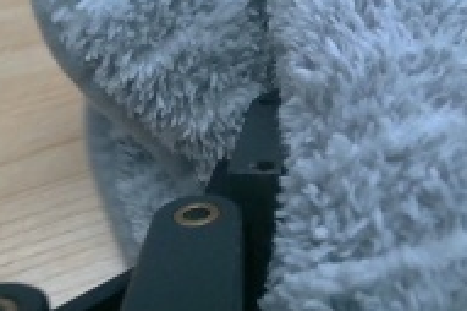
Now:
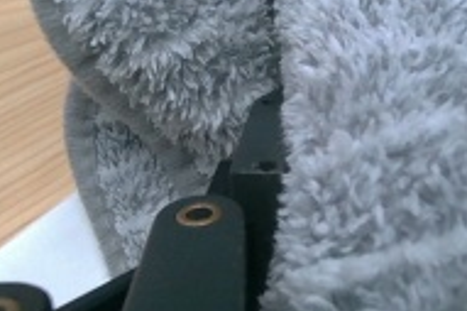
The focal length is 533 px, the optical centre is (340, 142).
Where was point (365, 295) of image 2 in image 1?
moved
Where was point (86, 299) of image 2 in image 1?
on the gripper
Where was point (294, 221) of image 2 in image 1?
moved
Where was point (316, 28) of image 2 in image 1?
moved
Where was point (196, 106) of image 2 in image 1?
moved
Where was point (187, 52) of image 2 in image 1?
moved
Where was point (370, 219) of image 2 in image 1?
moved
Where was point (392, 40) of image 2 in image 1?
moved
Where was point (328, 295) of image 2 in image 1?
moved
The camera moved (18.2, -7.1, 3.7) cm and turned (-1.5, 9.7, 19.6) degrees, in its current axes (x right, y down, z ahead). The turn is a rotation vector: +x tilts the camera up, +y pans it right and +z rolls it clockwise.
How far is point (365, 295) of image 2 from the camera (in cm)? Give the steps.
Same point in image 1: it moved, so can't triangulate
Estimated depth ≈ 6.4 cm
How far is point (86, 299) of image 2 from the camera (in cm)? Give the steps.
Same point in image 1: it moves with the camera, so can't triangulate
Estimated depth ≈ 7.0 cm
